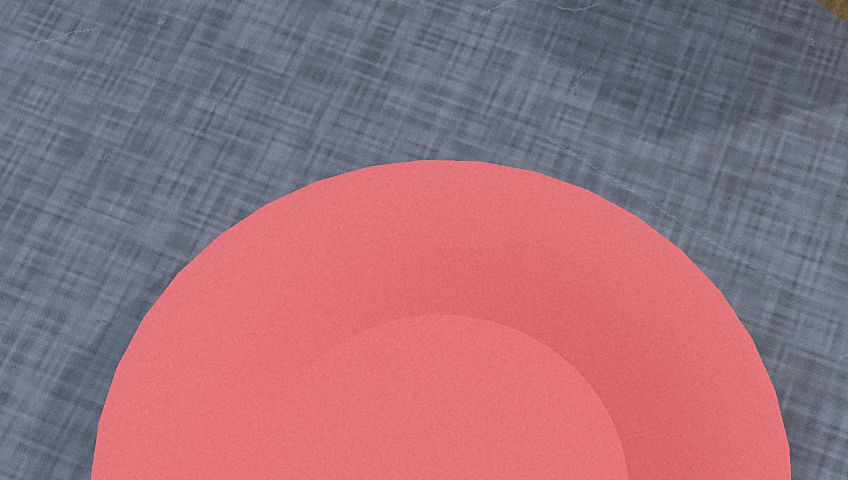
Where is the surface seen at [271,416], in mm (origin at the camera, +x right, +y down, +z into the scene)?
(-33, 38, 354)

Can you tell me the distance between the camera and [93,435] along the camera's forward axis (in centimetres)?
35.7

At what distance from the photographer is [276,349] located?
0.357 m

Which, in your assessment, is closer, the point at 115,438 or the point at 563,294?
the point at 115,438

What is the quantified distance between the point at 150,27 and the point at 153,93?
0.019 m

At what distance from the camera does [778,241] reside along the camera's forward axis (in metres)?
0.377

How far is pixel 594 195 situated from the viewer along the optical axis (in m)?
0.362

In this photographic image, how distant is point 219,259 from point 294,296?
18 mm

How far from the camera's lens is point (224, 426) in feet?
1.144

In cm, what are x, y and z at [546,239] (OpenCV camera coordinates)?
(2.7, 0.0, 36.2)

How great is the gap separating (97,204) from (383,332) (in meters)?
0.077

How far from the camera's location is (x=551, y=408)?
354 mm

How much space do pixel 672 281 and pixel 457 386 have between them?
0.052 metres

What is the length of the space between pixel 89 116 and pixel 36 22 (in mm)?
32

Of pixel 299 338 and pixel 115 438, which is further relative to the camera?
pixel 299 338

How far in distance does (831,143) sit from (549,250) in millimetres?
78

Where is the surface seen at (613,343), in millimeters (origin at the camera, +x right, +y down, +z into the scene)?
(41, 23, 356)

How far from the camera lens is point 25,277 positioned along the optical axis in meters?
0.375

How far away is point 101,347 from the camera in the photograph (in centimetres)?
36.7

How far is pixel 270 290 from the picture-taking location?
35.9cm
